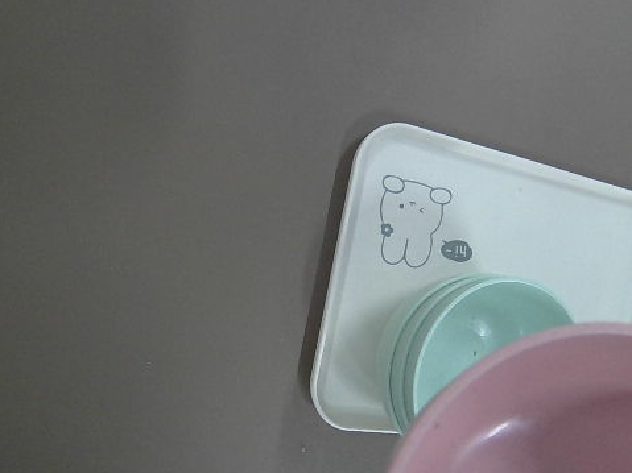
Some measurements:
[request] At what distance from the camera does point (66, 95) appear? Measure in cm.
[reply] 36.1 cm
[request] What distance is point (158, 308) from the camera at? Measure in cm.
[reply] 38.8 cm
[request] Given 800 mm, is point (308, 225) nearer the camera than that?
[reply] yes
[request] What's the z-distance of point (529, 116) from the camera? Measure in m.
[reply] 0.486 m
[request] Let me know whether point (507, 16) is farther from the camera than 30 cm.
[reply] yes
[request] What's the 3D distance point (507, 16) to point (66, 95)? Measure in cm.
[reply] 32.3 cm
